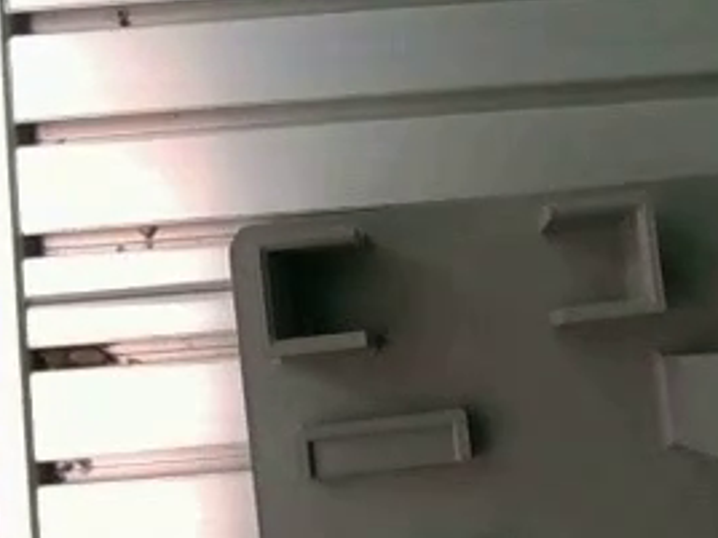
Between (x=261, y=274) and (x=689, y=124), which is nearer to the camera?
(x=261, y=274)

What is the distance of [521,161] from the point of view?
14.63 inches

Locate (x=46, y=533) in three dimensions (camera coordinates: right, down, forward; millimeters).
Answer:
(-107, 92, 379)

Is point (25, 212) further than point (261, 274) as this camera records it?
Yes

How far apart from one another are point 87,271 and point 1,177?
0.146 ft

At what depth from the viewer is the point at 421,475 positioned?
0.36 m

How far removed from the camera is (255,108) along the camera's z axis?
38.4 cm

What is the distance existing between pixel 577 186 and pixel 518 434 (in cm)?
8.9

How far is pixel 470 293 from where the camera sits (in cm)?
36.4

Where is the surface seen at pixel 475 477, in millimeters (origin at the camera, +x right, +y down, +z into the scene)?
(40, 71, 359)

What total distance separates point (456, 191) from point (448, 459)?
93mm

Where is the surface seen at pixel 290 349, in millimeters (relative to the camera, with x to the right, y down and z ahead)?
(-20, 25, 331)

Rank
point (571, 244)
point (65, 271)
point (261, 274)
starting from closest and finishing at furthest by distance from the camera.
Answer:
1. point (261, 274)
2. point (571, 244)
3. point (65, 271)

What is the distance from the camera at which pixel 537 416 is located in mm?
358

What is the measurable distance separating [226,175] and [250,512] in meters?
0.12

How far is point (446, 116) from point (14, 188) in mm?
155

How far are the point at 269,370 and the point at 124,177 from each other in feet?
0.28

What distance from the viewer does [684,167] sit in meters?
0.37

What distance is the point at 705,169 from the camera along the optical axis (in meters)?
0.36

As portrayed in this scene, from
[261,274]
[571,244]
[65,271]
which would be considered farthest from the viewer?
[65,271]

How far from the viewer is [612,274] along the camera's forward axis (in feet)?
1.18

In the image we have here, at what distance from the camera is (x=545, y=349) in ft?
1.18

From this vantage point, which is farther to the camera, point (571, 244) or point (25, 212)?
point (25, 212)
